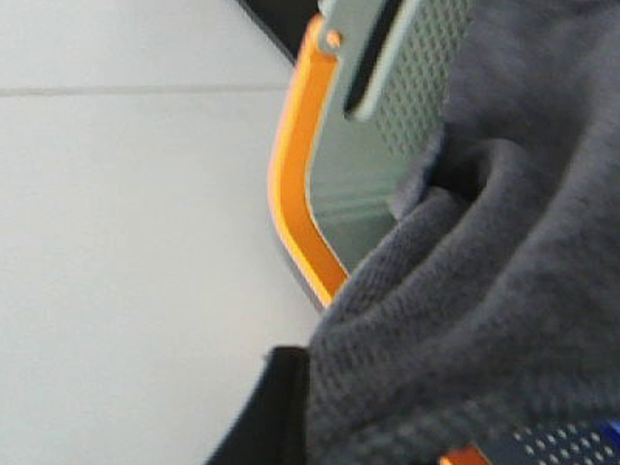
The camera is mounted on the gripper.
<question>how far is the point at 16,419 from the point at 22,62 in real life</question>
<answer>0.306m.</answer>
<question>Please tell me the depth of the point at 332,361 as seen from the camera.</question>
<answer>0.110m.</answer>
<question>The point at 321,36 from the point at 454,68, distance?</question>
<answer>0.102m.</answer>
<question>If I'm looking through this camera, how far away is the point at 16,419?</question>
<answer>0.362m.</answer>
